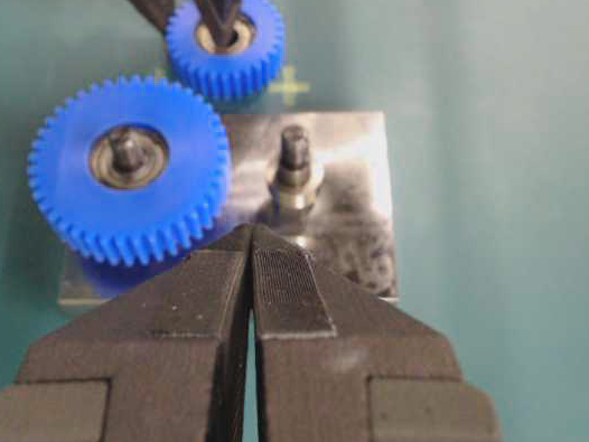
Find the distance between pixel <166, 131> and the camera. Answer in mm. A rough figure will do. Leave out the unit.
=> 288
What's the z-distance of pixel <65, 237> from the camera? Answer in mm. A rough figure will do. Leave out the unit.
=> 278
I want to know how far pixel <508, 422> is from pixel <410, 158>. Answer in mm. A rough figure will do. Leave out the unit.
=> 132
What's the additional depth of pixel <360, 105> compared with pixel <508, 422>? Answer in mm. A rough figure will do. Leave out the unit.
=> 72
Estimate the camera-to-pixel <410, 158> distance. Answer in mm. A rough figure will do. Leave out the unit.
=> 354
